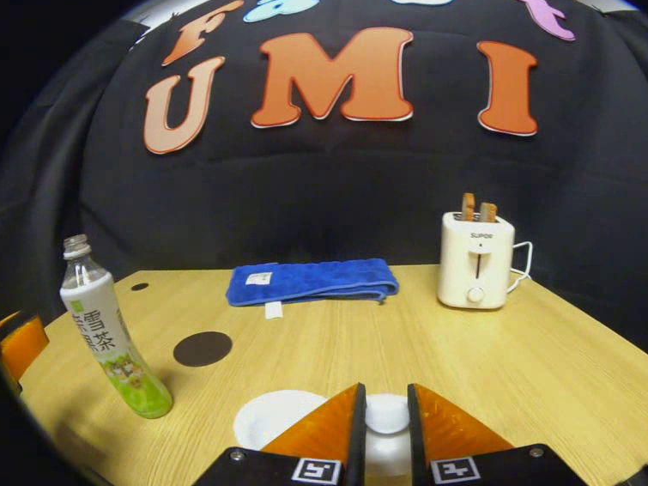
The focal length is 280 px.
In this image, the depth of the dark round coaster at x=201, y=349 is roughly 356 mm.
For the point at x=572, y=208 versus the wooden table at x=560, y=370, the deeper object is the point at x=572, y=208.
The estimated depth of the white lid at x=387, y=418 from the camera is 105 mm.
Going straight from the white toaster at x=474, y=260 to the point at x=268, y=213 covers 493 mm.
The point at x=535, y=393 appears at a camera distance of 188 mm.
